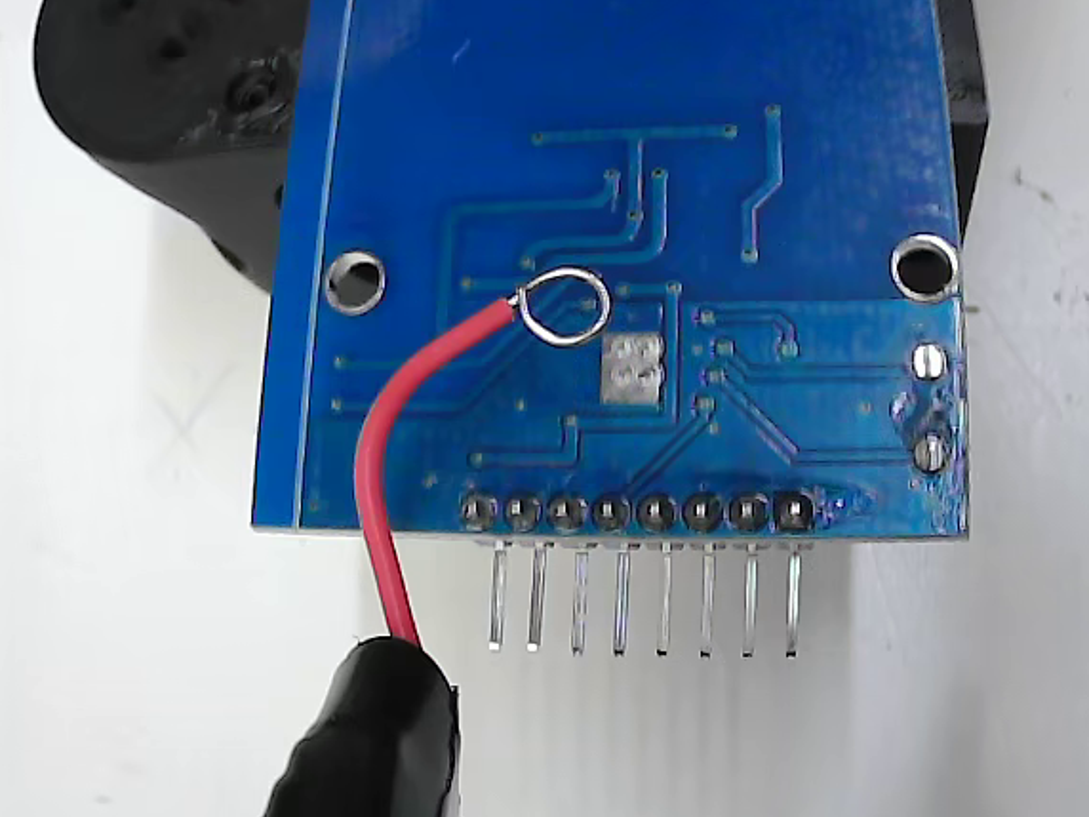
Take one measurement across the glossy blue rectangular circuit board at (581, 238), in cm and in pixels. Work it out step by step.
Actual size ≈ 8.7 cm
Edge pixels: (282, 238), (958, 238)
Size in pixels = 958 − 282 = 676 px
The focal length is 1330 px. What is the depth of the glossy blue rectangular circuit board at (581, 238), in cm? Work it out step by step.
Depth = focal length × actual size / size in pixels = 1330 × 8.7 / 676 = 17.1 cm
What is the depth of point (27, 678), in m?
0.246
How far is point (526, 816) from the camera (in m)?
0.217
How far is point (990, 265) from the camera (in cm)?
22.3
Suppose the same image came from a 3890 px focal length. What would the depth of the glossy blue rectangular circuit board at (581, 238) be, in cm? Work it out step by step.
Depth = focal length × actual size / size in pixels = 3890 × 8.7 / 676 = 50.1 cm
